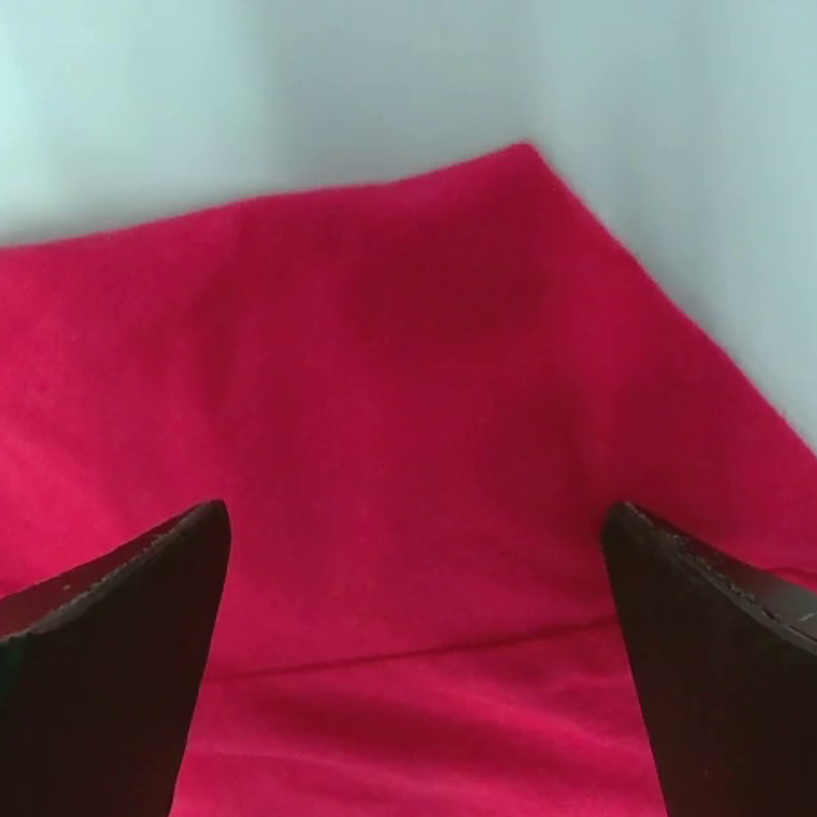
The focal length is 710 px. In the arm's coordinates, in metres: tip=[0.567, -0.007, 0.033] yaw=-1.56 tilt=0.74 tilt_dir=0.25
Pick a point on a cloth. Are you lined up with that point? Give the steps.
Cloth: pixel (417, 377)
Spot straight below the gripper: (415, 515)
Offset right in the picture: about 0.001 m
Offset up in the picture: about 0.030 m
Picture right, in the arm's axes = (cos(yaw), sin(yaw)) = (cos(-1.56), sin(-1.56)) = (0.011, -1.000)
Picture up, in the arm's axes = (-sin(yaw), cos(yaw)) = (1.000, 0.011)
Move = offset right * picture right + offset up * picture up = 0.001 * (0.011, -1.000) + 0.030 * (1.000, 0.011) = (0.030, -0.001) m
Target = tip + move = (0.567, -0.007) + (0.030, -0.001) = (0.597, -0.008) m
Distance to move = sqrt(0.030^2 + (-0.001)^2) = 0.030 m
Lined up (within 0.02 m)? 0.030 >= 0.02, so no
